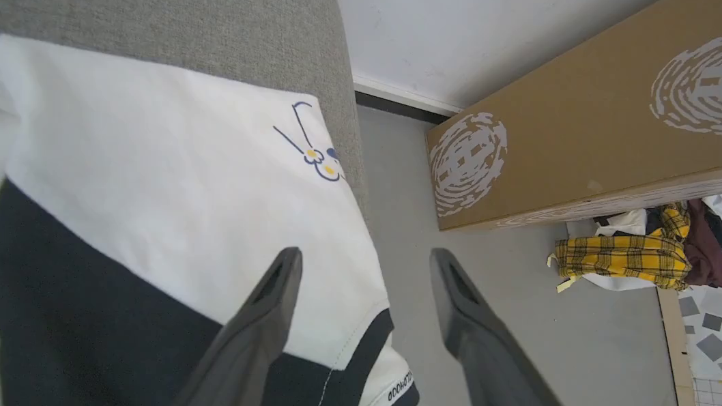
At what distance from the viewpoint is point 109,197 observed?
5.74 inches

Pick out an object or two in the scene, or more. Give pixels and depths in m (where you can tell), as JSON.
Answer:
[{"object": "garment", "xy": [138, 175], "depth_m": 0.155}, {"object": "grey tabletop", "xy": [138, 4], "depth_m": 0.180}, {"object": "cardboard box", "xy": [615, 120], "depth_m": 0.496}, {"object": "floor", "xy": [533, 352]}]

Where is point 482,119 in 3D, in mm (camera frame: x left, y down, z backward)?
(-250, -173, -695)

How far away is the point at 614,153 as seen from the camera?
496 millimetres

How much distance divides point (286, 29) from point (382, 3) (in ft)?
0.99

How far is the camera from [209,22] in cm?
20.4

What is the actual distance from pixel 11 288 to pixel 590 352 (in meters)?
1.29

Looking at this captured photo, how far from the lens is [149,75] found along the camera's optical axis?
17.1cm

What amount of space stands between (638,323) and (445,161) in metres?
1.11

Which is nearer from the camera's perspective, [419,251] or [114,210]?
[114,210]

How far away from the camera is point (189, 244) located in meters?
0.16

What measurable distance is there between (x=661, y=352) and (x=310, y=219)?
5.717 feet

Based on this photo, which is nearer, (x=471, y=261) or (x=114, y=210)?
(x=114, y=210)

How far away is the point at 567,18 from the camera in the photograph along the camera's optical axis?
54.4cm

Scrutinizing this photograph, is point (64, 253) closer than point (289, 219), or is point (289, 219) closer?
point (64, 253)

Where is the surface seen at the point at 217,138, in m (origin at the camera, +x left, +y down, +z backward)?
(0.077, -0.035, -0.183)

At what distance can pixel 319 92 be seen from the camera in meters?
0.25

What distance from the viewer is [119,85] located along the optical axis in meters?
0.16
